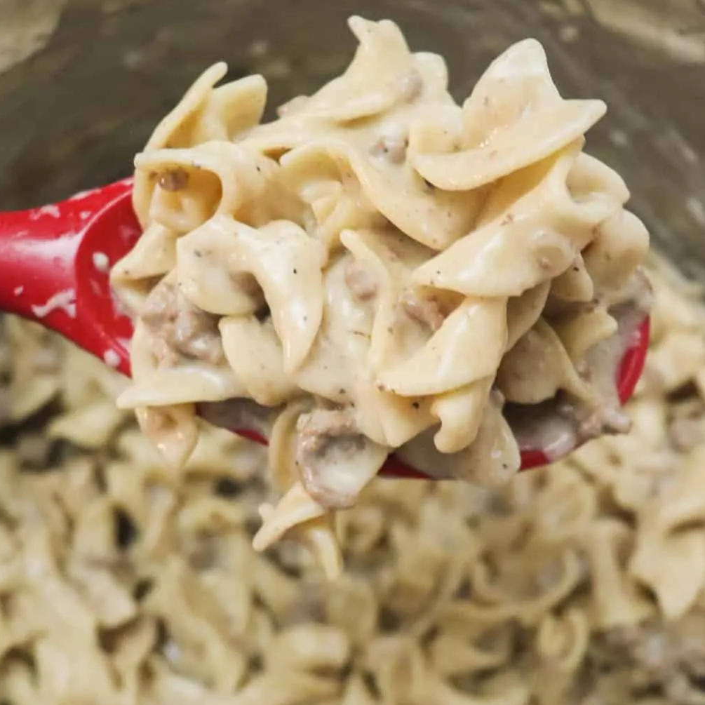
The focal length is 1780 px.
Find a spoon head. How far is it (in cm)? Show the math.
Pixel: (117, 328)
Opposite edges: (77, 273), (622, 404)
Span in pixels = √((622 − 77)² + (404 − 273)²) = 561 px
Actual span ≈ 10.0 cm
Depth = focal length × actual span ÷ span in pixels = 1780 × 10.0 ÷ 561 = 31.7 cm
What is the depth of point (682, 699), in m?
0.351
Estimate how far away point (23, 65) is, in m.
0.348
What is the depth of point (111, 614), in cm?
35.9
